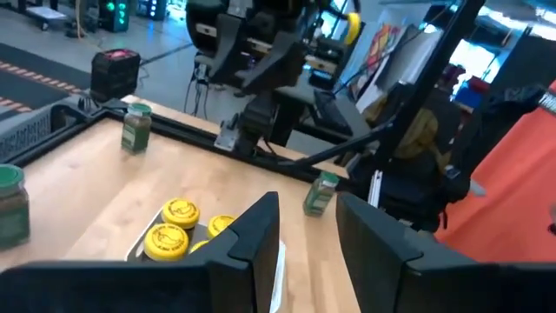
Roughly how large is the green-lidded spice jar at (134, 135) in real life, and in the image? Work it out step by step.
Physical size ≈ 11.2 cm
Edge pixels: (132, 153), (140, 103)
Apparent size = √((140 - 132)² + (153 - 103)²) = 51 px
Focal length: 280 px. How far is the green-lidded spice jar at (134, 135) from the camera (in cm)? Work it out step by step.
Depth = focal length · physical size / apparent size = 280 · 11.2 / 51 = 61.5 cm
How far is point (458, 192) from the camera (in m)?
0.818
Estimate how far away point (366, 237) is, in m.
0.076
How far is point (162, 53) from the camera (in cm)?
426.7
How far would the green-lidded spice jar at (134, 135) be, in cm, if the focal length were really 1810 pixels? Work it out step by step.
Depth = focal length · physical size / apparent size = 1810 · 11.2 / 51 = 397.5 cm
